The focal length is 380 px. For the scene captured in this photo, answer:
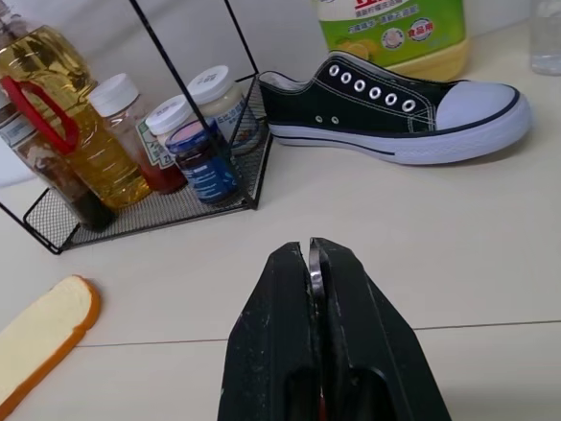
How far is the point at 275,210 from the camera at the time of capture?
1.222 ft

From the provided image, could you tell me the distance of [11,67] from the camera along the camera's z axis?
389mm

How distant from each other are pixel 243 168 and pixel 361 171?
0.144 m

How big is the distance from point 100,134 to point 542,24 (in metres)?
0.468

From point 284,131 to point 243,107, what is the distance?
56 millimetres

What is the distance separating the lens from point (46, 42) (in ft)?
1.324

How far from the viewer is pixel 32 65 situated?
39.8 cm

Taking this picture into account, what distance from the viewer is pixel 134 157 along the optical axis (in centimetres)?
45.1

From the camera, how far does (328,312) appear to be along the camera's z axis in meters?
0.074

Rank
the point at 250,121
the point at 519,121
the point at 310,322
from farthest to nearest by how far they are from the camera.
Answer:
1. the point at 250,121
2. the point at 519,121
3. the point at 310,322

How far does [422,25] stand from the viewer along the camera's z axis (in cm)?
37.7

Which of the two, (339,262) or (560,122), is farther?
(560,122)

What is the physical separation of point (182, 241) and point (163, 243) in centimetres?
2.6

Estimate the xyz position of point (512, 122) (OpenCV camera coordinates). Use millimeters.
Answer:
(173, -66, 289)

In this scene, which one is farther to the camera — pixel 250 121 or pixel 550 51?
pixel 250 121

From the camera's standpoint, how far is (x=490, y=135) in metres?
0.291

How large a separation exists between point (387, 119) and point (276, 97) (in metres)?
0.142

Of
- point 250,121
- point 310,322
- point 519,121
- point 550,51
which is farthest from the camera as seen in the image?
point 250,121

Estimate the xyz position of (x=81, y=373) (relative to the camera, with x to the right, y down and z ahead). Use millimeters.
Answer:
(-169, 139, 314)

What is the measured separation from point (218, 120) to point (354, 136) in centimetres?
15.7

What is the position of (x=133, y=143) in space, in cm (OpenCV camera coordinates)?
(-17.0, -7.8, 43.5)

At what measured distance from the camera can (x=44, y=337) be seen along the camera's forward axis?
350 millimetres

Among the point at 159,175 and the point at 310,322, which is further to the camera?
the point at 159,175
